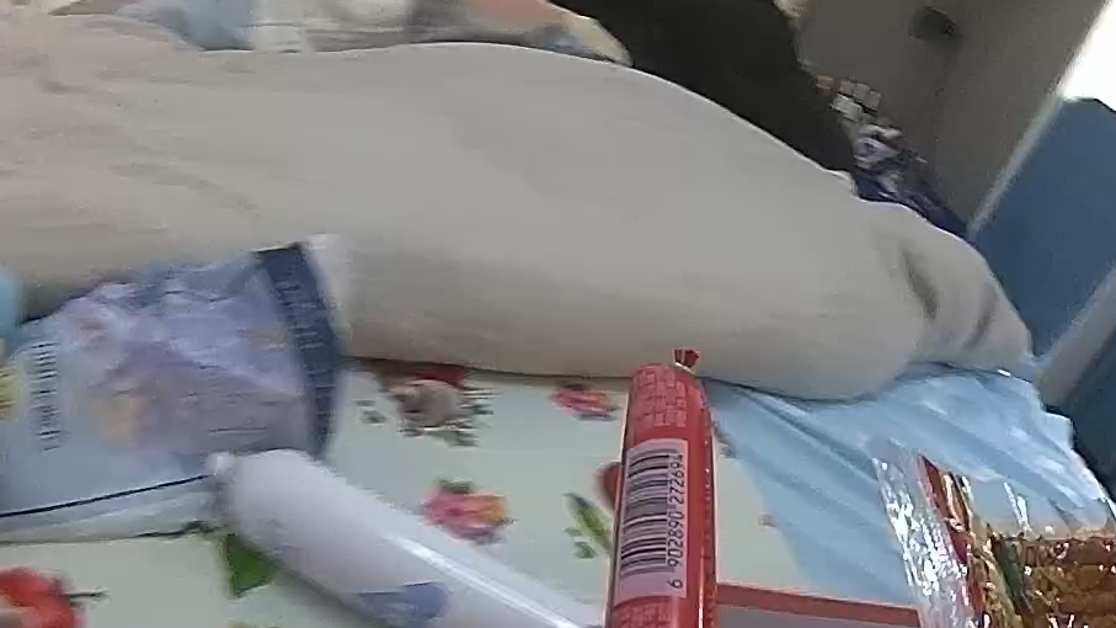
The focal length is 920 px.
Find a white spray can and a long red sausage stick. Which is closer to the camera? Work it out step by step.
White spray can: at (401, 574), depth: about 45.1 cm
Long red sausage stick: at (658, 567), depth: about 16.2 cm
Compare the depths: 16.2 < 45.1
Answer: long red sausage stick
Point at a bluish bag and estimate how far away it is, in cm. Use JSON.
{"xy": [170, 406], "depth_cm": 45.6}
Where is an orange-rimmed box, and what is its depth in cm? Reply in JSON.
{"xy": [820, 608], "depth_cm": 46.0}
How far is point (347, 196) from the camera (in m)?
0.634
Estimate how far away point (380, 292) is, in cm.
60.9
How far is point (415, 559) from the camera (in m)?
0.455
